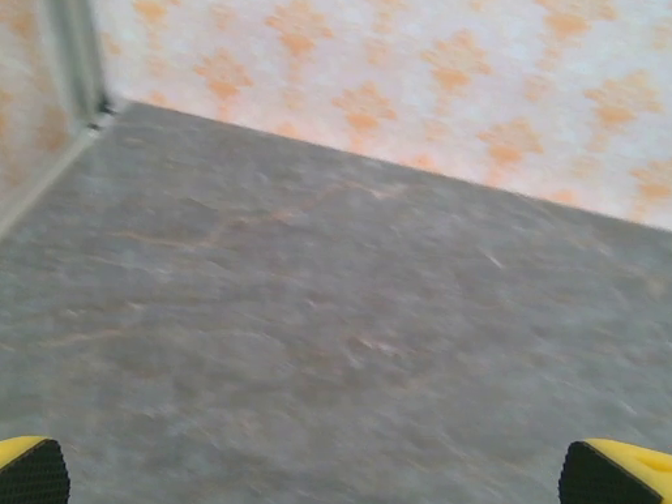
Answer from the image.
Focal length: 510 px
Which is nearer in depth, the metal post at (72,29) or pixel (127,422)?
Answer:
pixel (127,422)
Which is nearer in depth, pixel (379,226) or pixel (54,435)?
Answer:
pixel (54,435)
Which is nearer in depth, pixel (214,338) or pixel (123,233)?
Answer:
pixel (214,338)
